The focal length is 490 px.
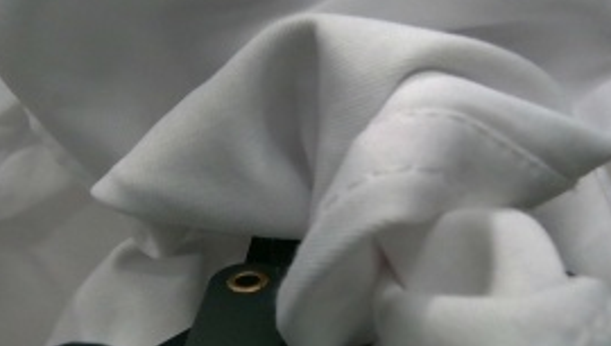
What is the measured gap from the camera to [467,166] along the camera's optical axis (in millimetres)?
66

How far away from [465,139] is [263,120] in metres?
0.035

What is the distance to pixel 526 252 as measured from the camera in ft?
0.197

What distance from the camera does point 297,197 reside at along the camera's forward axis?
0.088 meters

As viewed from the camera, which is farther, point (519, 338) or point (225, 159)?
point (225, 159)

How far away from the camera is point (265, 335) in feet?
0.233

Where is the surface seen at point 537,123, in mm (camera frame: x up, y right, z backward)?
(7, 33, -69)

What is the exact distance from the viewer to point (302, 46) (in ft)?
0.261

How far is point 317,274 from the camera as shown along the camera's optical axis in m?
0.066

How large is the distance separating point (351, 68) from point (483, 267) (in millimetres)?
34

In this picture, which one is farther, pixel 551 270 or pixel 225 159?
pixel 225 159

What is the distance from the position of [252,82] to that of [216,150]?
1.4 centimetres

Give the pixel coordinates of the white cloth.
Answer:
[329, 116]

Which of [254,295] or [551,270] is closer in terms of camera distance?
[551,270]

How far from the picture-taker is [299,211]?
0.089m

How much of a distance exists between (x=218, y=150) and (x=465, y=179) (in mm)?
42

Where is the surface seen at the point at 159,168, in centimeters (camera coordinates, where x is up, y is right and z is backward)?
(0.1, -2.6, -9.0)

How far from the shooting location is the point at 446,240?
0.209 ft
